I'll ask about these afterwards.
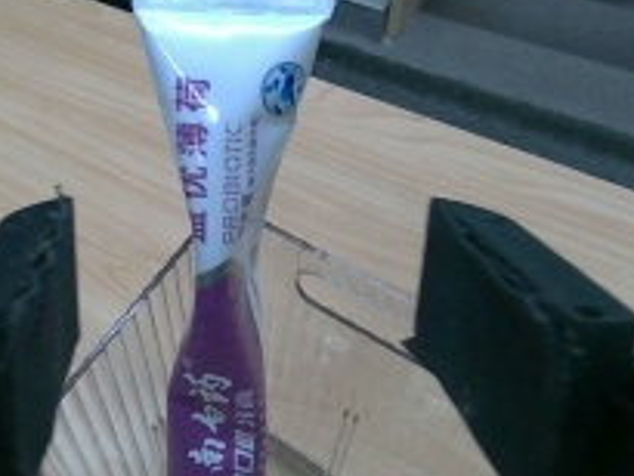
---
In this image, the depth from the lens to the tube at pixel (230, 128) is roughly 15.0 cm.
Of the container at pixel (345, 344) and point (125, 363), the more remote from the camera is the container at pixel (345, 344).
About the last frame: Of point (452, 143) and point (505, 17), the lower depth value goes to point (452, 143).
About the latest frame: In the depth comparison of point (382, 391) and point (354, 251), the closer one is point (382, 391).
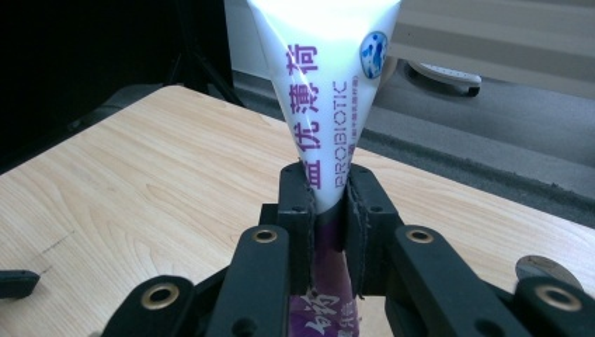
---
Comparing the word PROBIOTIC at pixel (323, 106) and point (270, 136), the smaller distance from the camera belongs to the word PROBIOTIC at pixel (323, 106).
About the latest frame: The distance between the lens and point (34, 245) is 28.7 cm.
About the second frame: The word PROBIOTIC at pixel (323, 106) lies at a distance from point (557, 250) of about 32.6 cm.
